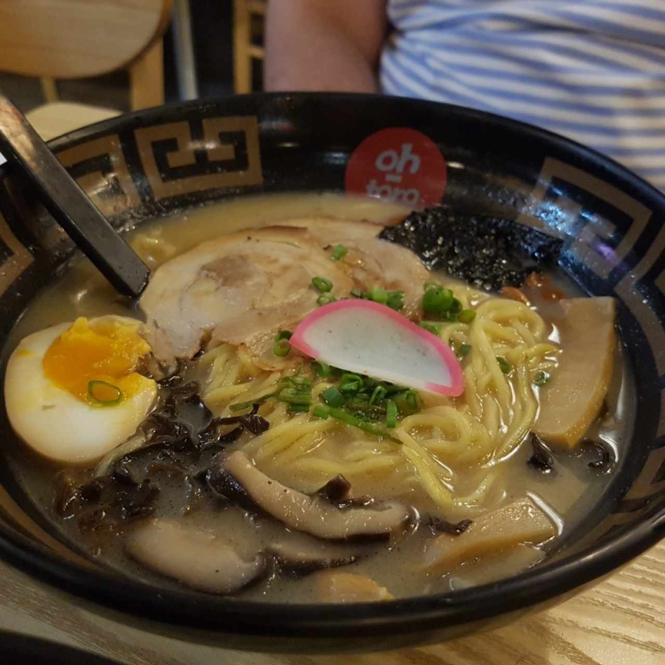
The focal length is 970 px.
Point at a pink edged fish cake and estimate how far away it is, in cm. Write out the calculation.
Pixel: (380, 346)
Opposite edges: (303, 320), (463, 375)
Apparent span = √((463 - 303)² + (375 - 320)²) = 169 px
Physical span ≈ 5.0 cm
Distance = focal length · physical span / apparent span = 970 · 5.0 / 169 = 28.7 cm
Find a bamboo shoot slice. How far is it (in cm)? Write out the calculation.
Pixel: (579, 372)
Opposite edges: (560, 444), (598, 298)
Apparent span = √((598 - 560)² + (444 - 298)²) = 151 px
Physical span ≈ 4.5 cm
Distance = focal length · physical span / apparent span = 970 · 4.5 / 151 = 28.9 cm
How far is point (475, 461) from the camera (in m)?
0.272
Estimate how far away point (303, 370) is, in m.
0.289
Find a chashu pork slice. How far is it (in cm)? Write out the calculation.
Pixel: (268, 285)
Opposite edges: (147, 315), (410, 251)
Apparent span = √((410 - 147)² + (315 - 251)²) = 271 px
Physical span ≈ 8.8 cm
Distance = focal length · physical span / apparent span = 970 · 8.8 / 271 = 31.5 cm
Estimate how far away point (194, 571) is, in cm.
23.5
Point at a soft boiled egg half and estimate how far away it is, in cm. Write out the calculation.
Pixel: (79, 387)
Opposite edges: (19, 436), (142, 337)
Apparent span = √((142 - 19)² + (436 - 337)²) = 158 px
Physical span ≈ 4.4 cm
Distance = focal length · physical span / apparent span = 970 · 4.4 / 158 = 27.0 cm
